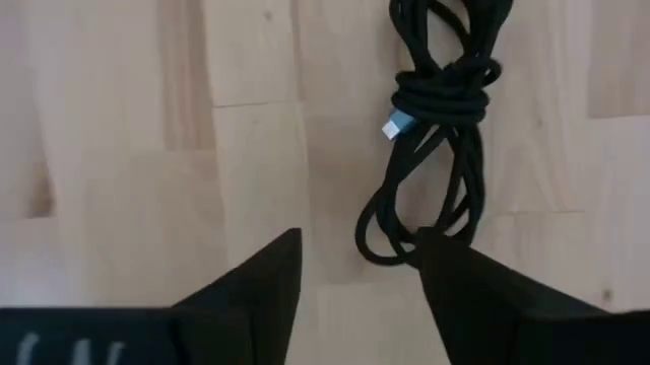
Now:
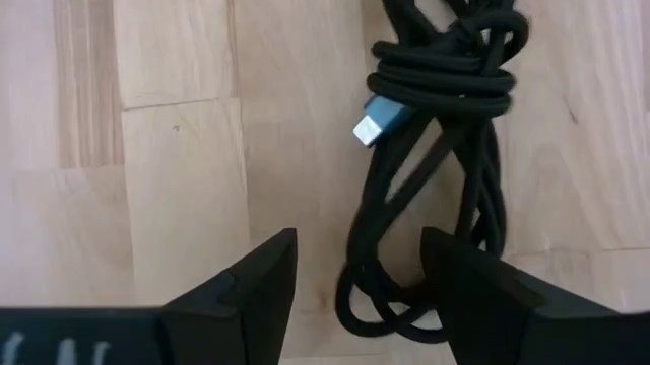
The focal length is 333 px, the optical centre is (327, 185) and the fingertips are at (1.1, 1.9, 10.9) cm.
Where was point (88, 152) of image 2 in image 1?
[188, 138]
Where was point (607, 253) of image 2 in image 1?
[556, 214]
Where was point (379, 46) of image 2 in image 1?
[399, 77]
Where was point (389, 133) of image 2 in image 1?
[404, 133]
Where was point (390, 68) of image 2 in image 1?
[405, 93]
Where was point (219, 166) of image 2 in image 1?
[287, 150]
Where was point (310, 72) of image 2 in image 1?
[354, 82]
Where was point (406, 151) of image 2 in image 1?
[416, 144]
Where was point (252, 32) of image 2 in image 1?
[313, 54]
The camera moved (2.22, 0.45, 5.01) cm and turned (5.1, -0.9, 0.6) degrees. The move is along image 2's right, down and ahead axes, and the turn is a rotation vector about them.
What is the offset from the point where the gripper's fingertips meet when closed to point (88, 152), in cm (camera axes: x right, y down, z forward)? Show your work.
Match in image 1: (188, 138)
Lens distortion: small
Without the rotation = (188, 138) rotated by (-5.1, 0.9, -0.6) degrees = (195, 170)
Parallax in x = 195 - 88 = 107 px
Pixels from centre = 195 - 327 = -132 px
Depth = (focal length * move right - pixels from centre * move ahead) / parallax = (333 * 2.22 - (-132) * 5.01) / 107 = (739.26 - (-661.32)) / 107 = 1400.58 / 107 = 13.1 cm
Right of the camera = (x - centre x) * depth / focal length = (88 - 327) * 13.1 / 333 = -9.4 cm
Down from the camera = (y - centre y) * depth / focal length = (152 - 185) * 13.1 / 333 = -1.3 cm
Offset = (right, down, depth) - fingertips = (-9.4, -1.3, 13.1) - (1.1, 1.9, 10.9) = (-10.5, -3.2, 2.2) cm
Between the fingers? no
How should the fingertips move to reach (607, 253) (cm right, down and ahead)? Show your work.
Match in image 1: (556, 214)
Lens distortion: small
Without the rotation = (556, 214) rotated by (-5.1, 0.9, -0.6) degrees = (567, 242)
Parallax in x = 567 - 607 = -40 px
Pixels from centre = 567 - 327 = 240 px
Depth = (focal length * move right - pixels from centre * move ahead) / parallax = (333 * 2.22 - 240 * 5.01) / (-40) = (739.26 - 1202.4) / (-40) = -463.14 / (-40) = 11.6 cm
Right of the camera = (x - centre x) * depth / focal length = (607 - 327) * 11.6 / 333 = 9.8 cm
Down from the camera = (y - centre y) * depth / focal length = (253 - 185) * 11.6 / 333 = 2.4 cm
Offset = (right, down, depth) - fingertips = (9.8, 2.4, 11.6) - (1.1, 1.9, 10.9) = (8.7, 0.5, 0.7) cm
Between the fingers? no
